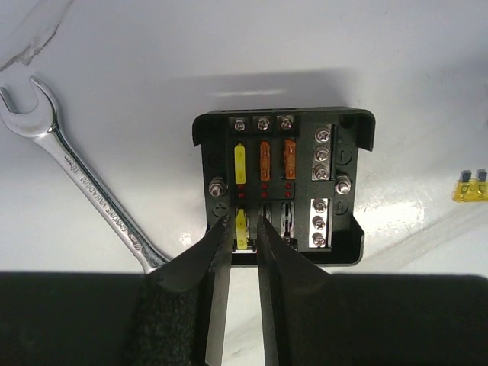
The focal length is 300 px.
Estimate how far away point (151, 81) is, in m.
0.170
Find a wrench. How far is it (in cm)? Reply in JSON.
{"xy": [38, 125], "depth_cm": 17.5}
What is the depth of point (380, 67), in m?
0.163
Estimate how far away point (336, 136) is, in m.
0.152
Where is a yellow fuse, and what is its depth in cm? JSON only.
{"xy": [239, 150], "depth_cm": 15.1}
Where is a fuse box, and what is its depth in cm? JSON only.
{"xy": [282, 165], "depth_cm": 15.7}
